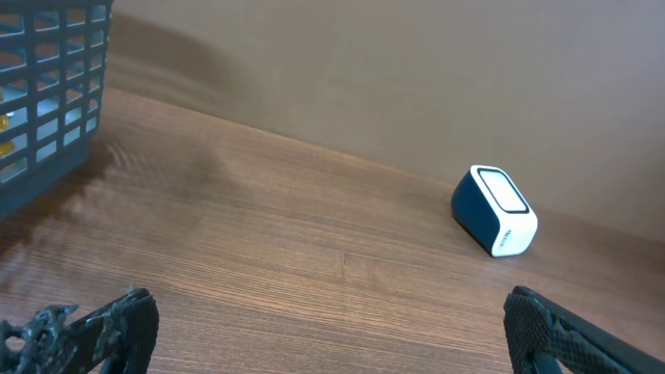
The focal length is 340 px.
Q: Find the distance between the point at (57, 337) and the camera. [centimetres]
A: Around 6.5 cm
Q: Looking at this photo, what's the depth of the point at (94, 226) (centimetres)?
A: Around 31.5 cm
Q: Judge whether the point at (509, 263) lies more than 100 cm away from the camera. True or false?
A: False
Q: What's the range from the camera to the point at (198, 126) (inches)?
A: Around 21.9 in
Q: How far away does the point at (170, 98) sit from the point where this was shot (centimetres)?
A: Around 59.2 cm
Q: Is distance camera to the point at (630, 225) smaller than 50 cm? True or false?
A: False
